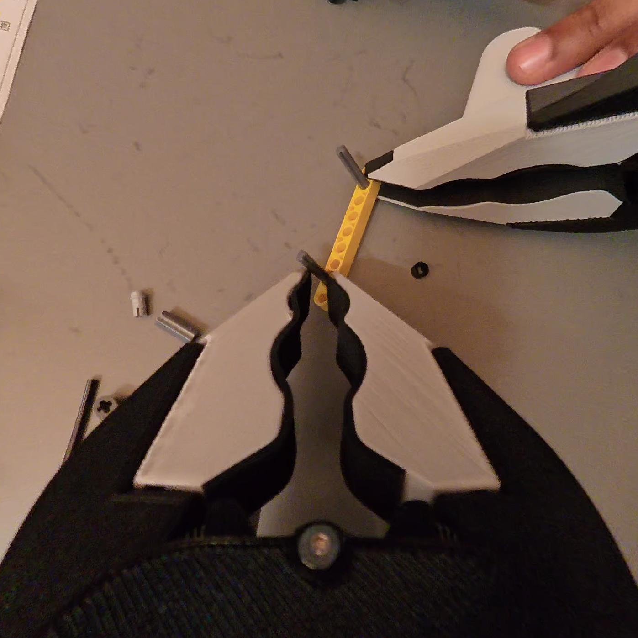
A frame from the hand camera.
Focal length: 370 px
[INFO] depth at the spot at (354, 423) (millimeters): 75
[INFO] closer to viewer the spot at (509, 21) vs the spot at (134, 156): spot at (134, 156)
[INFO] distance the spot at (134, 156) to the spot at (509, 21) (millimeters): 229
